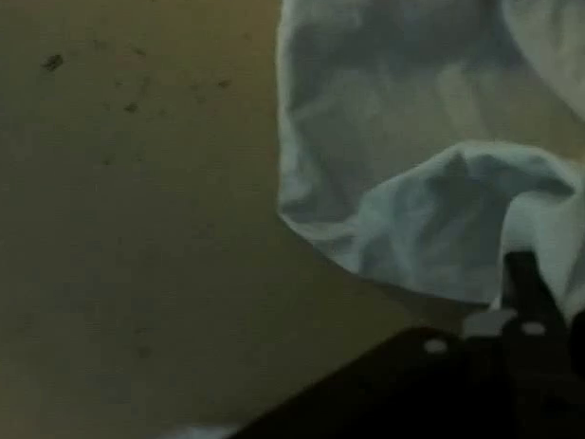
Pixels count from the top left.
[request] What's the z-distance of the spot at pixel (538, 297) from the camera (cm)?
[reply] It's about 13.8 centimeters away.
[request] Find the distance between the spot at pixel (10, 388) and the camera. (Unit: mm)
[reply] It's about 289 millimeters away.
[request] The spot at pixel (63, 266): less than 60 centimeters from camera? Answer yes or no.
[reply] Yes.
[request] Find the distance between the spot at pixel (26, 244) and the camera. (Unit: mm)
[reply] It's about 284 millimeters away.
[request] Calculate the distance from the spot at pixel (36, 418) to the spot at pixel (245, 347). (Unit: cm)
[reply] It's about 8.3 centimeters.
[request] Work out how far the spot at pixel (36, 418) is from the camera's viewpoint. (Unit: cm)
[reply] The depth is 29.2 centimeters.
